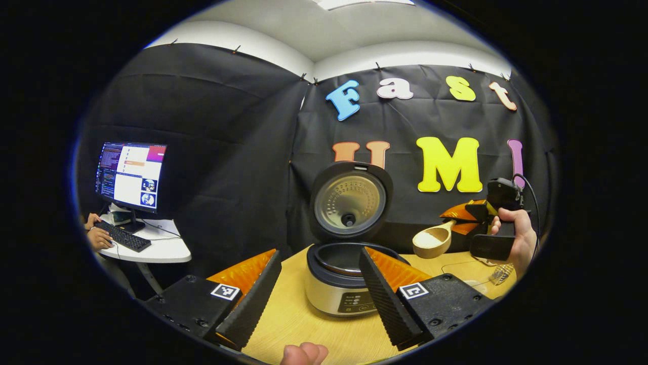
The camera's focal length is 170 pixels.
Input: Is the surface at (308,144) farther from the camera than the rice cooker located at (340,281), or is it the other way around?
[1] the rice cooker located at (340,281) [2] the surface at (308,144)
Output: [2] the surface at (308,144)
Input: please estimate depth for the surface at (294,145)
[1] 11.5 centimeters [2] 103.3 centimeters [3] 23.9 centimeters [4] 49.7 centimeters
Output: [2] 103.3 centimeters
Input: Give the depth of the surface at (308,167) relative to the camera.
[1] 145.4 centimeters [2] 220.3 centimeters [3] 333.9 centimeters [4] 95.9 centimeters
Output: [4] 95.9 centimeters
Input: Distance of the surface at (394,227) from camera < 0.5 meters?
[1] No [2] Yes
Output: [1] No
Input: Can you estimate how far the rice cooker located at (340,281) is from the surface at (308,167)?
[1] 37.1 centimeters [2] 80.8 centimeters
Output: [2] 80.8 centimeters
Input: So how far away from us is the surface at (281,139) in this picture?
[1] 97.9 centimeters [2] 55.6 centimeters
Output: [1] 97.9 centimeters
